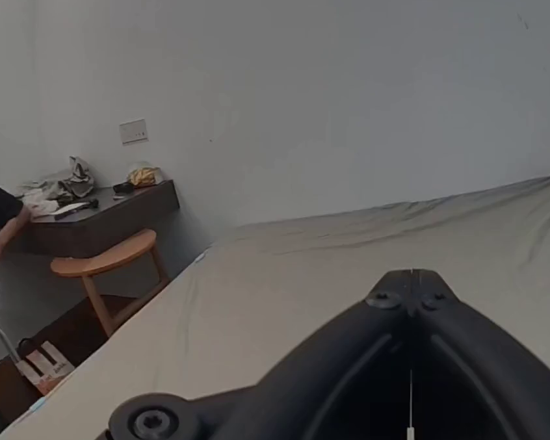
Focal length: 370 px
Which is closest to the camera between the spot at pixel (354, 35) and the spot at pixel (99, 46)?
The spot at pixel (354, 35)

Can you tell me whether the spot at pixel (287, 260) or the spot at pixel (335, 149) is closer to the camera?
The spot at pixel (287, 260)

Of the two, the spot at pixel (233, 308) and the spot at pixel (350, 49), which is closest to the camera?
The spot at pixel (233, 308)

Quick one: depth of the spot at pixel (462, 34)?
1.10 meters

